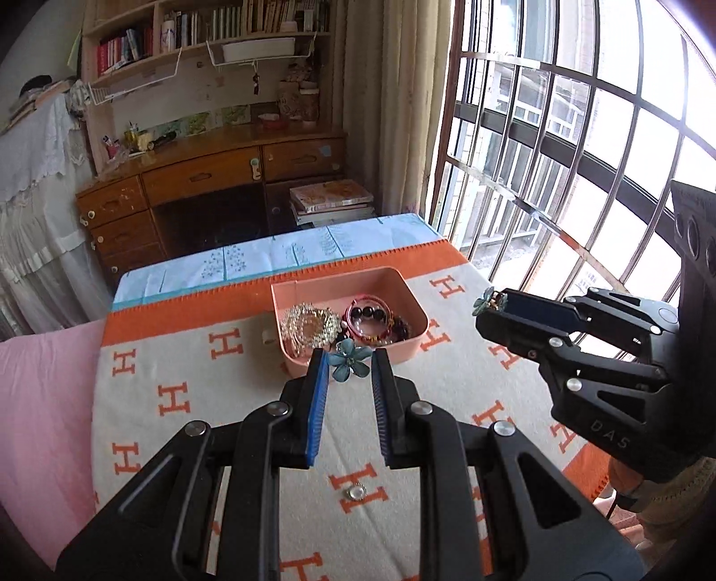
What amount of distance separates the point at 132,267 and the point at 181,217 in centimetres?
33.6

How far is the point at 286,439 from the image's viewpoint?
0.073 metres

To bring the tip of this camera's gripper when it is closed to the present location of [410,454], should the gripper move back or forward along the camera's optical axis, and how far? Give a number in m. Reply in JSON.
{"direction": "back", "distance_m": 0.062}

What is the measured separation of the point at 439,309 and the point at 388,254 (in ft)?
0.480

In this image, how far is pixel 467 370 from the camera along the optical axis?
32.2 centimetres

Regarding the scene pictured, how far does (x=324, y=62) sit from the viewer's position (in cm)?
104.4

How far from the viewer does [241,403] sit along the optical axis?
277mm

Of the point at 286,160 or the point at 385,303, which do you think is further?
the point at 286,160

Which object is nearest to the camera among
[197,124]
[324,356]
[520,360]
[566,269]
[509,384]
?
[324,356]

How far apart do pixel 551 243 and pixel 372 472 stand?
0.716 m

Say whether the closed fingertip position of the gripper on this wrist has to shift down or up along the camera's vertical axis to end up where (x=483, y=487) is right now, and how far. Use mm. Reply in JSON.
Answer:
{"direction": "down", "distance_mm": 27}

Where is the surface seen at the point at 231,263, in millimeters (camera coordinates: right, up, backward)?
(-214, 31, -462)

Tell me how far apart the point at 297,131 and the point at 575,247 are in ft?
3.453

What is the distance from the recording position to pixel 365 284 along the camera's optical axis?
1.326ft

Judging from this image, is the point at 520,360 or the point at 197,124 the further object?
the point at 197,124

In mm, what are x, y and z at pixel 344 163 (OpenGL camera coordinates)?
(-28, 498, -1096)

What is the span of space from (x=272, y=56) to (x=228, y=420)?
1294 mm

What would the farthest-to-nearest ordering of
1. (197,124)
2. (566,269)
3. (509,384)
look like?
(197,124) > (566,269) > (509,384)

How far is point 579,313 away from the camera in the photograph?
12.0cm

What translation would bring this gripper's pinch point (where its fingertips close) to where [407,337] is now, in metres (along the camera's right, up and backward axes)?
(0.073, -0.038, -0.214)

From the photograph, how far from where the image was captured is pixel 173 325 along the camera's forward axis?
350 millimetres

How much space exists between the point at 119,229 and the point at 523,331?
4.291 feet

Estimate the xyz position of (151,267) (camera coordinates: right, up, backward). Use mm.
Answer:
(-399, 27, -445)

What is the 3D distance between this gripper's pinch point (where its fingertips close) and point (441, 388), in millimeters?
227

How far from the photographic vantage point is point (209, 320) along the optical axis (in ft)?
1.192

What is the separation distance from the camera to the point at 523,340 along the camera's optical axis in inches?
4.54

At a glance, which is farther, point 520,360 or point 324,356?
point 520,360
